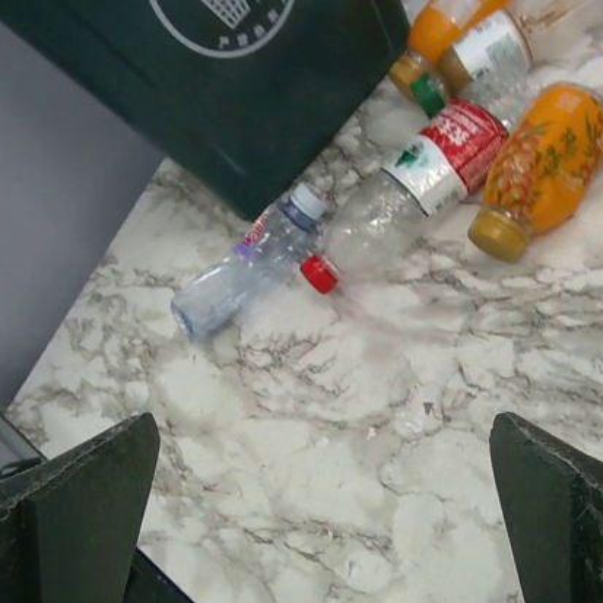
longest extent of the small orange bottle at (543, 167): 12.0 centimeters
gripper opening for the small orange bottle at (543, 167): 6.6 centimeters
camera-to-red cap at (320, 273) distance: 45.4 centimeters
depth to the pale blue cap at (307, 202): 50.1 centimeters
